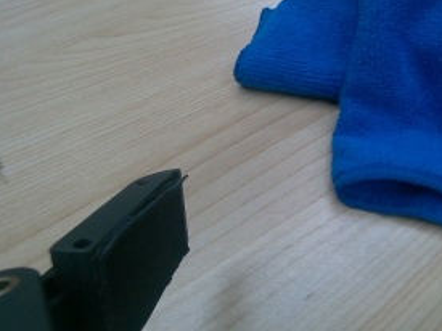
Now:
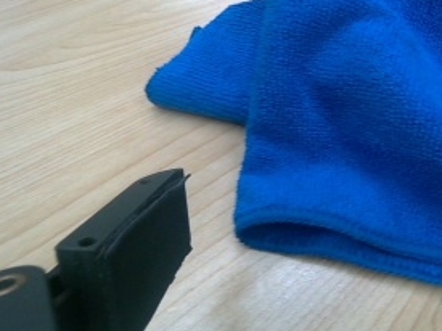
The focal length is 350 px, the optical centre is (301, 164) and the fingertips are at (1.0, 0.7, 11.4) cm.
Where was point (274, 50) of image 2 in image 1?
[380, 15]
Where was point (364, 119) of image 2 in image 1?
out of view
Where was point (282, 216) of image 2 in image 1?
[387, 173]
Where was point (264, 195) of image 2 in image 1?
[366, 154]
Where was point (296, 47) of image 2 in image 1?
[401, 13]
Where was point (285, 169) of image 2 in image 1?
[378, 133]
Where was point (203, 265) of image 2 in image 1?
[300, 224]
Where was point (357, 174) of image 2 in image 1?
out of view
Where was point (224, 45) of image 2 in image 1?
[301, 23]
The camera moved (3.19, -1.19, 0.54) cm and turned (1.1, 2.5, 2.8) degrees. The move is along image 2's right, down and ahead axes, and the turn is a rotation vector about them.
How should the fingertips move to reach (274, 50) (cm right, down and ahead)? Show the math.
Match in image 1: (380, 15)
Lens distortion: small
Without the rotation = (380, 15) rotated by (-1.1, -2.5, -2.8) degrees = (356, 21)
Shift in x = 356 - 274 = 82 px
Pixels from centre = 356 - 301 = 55 px
Depth = (focal length · move right - pixels from centre · move ahead) / shift = (350 · 3.19 - 55 · 0.54) / 82 = (1116.5 - 29.7) / 82 = 1086.8 / 82 = 13.3 cm
Right of the camera = (x - centre x) · depth / focal length = (274 - 301) · 13.3 / 350 = -1.0 cm
Down from the camera = (y - centre y) · depth / focal length = (50 - 164) · 13.3 / 350 = -4.3 cm
From the fingertips = (right, down, depth) - fingertips = (-1.0, -4.3, 13.3) - (1.0, 0.7, 11.4) = (-2.0, -5.0, 1.9) cm
Is that point where the fingertips would close? no
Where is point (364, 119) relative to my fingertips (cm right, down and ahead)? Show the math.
Match in image 1: out of view, so can't triangulate
Depth by eye ≈ 13.2 cm
Right of the camera = (x - centre x) · depth / focal length = (364 - 301) · 13.2 / 350 = 2.4 cm
Down from the camera = (y - centre y) · depth / focal length = (119 - 164) · 13.2 / 350 = -1.7 cm
From the fingertips = (right, down, depth) - fingertips = (2.4, -1.7, 13.2) - (1.0, 0.7, 11.4) = (1.4, -2.4, 1.8) cm
Is that point where the fingertips would close? no
